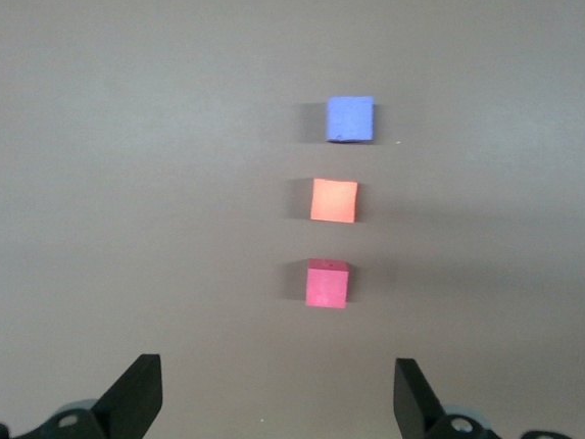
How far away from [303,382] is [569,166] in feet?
1.839

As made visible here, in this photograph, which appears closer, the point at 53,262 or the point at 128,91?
the point at 128,91

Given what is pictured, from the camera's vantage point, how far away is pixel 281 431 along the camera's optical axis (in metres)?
0.699

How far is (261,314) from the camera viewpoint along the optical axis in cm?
66.7

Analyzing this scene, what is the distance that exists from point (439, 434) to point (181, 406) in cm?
70.4

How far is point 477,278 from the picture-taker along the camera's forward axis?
64.2cm

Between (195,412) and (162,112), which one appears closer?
(162,112)

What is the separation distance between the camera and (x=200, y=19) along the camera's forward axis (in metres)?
0.600

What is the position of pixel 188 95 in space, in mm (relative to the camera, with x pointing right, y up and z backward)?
(-160, 191, -617)

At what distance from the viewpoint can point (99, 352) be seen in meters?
0.690

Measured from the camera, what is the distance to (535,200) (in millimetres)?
619

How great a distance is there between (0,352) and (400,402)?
79.8 cm

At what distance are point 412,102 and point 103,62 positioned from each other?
1.565 ft

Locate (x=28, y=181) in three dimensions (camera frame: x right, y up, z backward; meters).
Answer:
(-0.427, 0.062, -0.648)

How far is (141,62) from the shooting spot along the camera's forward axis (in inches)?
24.13

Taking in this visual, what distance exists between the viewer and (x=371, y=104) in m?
0.552

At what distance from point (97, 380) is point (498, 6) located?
89.2cm

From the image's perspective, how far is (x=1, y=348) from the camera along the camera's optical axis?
0.695 meters

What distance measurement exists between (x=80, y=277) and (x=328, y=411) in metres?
0.488

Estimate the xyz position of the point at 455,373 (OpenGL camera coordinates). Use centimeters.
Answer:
(28.4, -26.7, -66.9)
